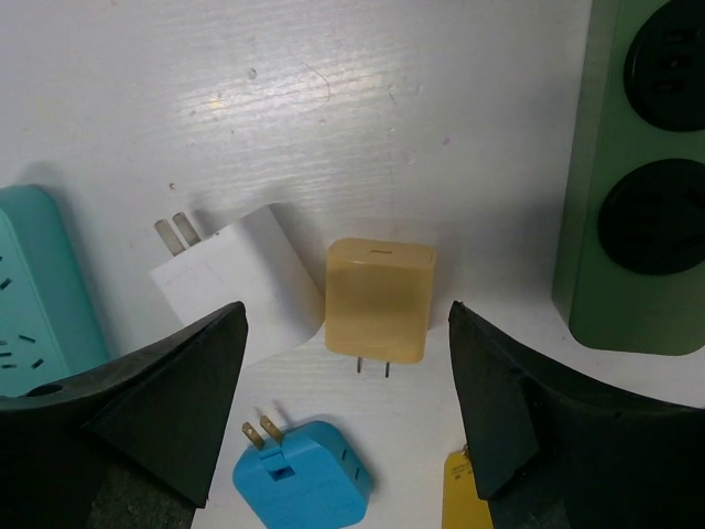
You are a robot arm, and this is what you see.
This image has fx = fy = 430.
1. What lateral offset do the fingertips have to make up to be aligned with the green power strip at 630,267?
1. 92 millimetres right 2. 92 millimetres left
1. 92 millimetres right
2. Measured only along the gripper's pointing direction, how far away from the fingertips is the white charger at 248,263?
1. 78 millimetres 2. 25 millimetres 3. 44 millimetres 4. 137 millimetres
2. 25 millimetres
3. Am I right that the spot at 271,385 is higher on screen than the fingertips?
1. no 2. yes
1. no
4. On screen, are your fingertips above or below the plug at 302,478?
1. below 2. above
2. above
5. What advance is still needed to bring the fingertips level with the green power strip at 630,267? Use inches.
0.3 inches.
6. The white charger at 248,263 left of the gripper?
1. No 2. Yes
2. Yes
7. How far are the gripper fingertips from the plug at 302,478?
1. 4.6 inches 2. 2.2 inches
1. 4.6 inches
